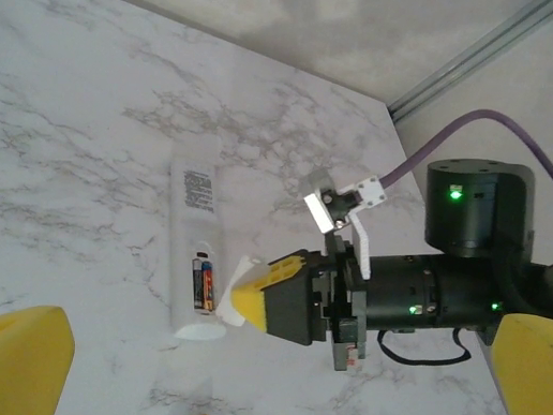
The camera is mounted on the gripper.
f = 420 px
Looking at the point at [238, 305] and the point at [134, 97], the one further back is the point at [134, 97].
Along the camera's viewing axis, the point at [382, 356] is 0.519 meters out.
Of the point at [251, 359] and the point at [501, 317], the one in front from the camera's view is the point at [501, 317].
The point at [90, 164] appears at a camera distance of 0.382 meters.
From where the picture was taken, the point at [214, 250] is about 0.404 meters away.
